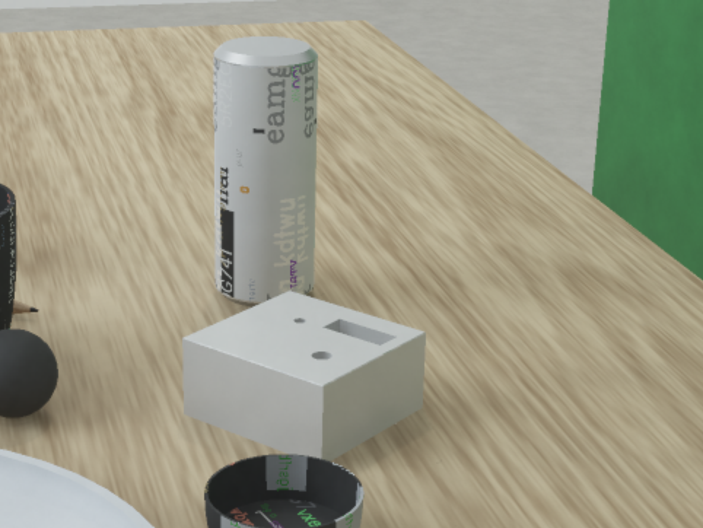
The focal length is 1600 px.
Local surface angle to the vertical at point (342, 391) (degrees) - 0 deg
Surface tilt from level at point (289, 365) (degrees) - 1 deg
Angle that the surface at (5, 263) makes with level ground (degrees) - 86 deg
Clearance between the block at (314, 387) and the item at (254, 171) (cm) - 7cm
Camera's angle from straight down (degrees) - 70 deg
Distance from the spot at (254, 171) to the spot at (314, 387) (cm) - 18cm
